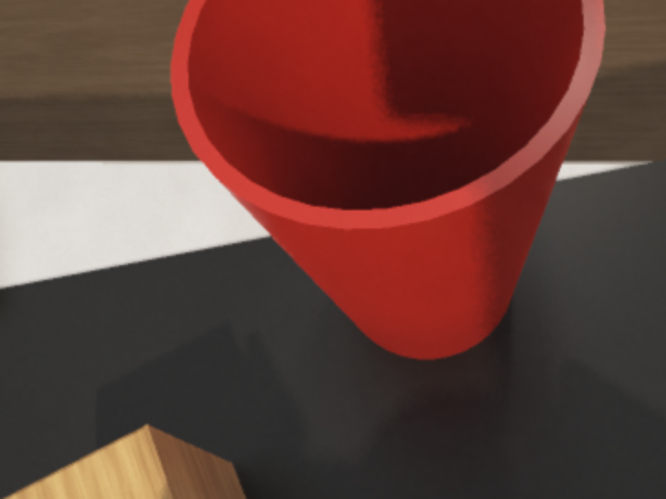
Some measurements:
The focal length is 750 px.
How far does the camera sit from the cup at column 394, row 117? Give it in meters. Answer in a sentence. It's 0.190 metres away.
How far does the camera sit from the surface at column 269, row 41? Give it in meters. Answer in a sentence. It's 0.153 metres away.
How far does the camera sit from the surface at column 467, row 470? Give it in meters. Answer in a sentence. It's 0.197 metres away.
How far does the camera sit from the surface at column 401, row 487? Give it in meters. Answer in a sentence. It's 0.198 metres away.
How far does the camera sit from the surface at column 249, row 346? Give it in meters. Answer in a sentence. It's 0.223 metres away.
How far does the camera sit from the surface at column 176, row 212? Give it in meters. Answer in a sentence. It's 0.250 metres away.
